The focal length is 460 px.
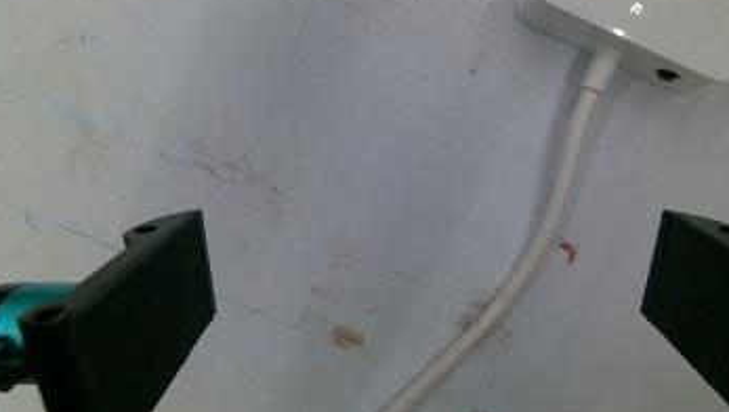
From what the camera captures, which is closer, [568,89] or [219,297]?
[568,89]

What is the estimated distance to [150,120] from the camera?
8.49 inches

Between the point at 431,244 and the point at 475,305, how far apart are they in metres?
0.036

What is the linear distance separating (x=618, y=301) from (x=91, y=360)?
0.212 m

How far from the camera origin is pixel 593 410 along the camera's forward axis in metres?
0.212

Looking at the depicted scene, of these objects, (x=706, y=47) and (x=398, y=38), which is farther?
(x=398, y=38)

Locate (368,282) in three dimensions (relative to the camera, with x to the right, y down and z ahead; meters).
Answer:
(0.002, 0.036, 0.215)

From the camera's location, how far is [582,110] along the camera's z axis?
185mm

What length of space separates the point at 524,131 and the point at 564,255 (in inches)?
2.36

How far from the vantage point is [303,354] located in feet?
0.727

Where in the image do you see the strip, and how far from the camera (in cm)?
(664, 15), 16.2 cm

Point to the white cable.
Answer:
(530, 274)

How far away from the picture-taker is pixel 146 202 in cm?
22.1

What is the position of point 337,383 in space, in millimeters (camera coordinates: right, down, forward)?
(-13, 88, 222)

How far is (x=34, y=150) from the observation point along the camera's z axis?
0.223 m

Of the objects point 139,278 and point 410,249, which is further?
point 410,249

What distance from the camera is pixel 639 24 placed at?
0.164 m

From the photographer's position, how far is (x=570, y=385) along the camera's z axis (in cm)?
21.2

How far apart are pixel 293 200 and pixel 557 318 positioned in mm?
136
